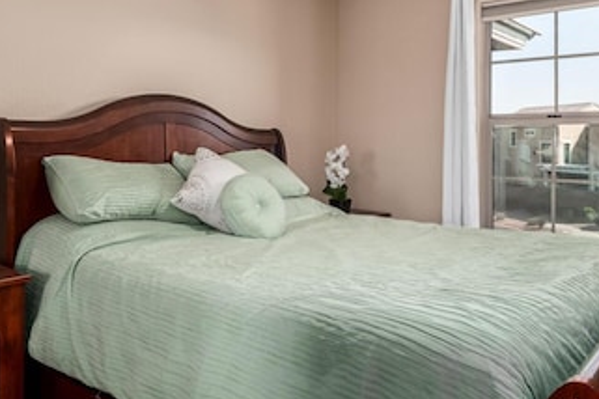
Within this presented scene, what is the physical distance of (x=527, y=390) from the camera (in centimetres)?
121

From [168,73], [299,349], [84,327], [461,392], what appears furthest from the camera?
[168,73]

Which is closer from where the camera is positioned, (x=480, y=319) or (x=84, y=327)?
(x=480, y=319)

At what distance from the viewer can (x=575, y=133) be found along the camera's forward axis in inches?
134

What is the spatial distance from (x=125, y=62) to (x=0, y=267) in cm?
124

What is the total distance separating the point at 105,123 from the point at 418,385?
2242 millimetres

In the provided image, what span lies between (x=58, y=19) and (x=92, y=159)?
737 millimetres

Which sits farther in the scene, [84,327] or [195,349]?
[84,327]

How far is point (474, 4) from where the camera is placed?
3.64m

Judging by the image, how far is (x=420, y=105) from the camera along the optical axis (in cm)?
399

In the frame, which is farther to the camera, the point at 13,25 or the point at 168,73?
the point at 168,73

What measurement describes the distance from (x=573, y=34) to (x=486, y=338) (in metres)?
2.80

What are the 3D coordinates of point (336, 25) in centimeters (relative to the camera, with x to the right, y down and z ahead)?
(31, -144, 445)

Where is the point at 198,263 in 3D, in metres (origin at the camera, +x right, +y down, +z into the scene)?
(-0.35, 0.22, 2.06)

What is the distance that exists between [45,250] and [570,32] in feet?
10.4

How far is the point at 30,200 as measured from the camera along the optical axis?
8.71 ft

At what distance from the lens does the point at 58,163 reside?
2622 millimetres

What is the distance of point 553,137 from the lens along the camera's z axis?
11.4 ft

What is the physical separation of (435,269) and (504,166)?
2.07 m

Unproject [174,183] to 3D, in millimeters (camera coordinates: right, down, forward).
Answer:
(-621, -93, 2888)

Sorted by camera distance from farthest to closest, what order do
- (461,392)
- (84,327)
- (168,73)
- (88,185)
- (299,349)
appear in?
(168,73), (88,185), (84,327), (299,349), (461,392)

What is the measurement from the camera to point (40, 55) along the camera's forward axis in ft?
9.07

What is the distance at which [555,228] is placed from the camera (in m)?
3.52
